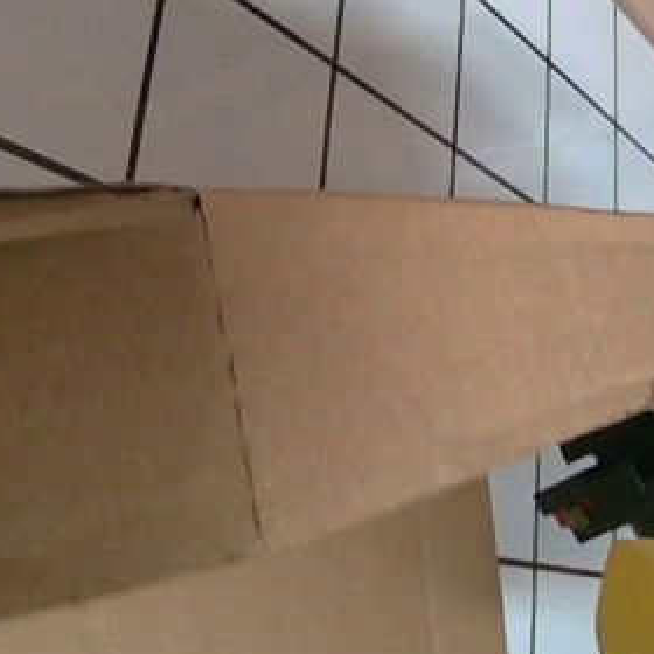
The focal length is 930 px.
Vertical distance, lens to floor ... 9.7 inches
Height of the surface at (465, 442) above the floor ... 6.5 inches
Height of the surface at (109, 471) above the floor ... 6.0 inches
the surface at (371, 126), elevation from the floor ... 0.0 inches
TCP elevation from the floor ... 7.0 inches
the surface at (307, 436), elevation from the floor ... 6.4 inches
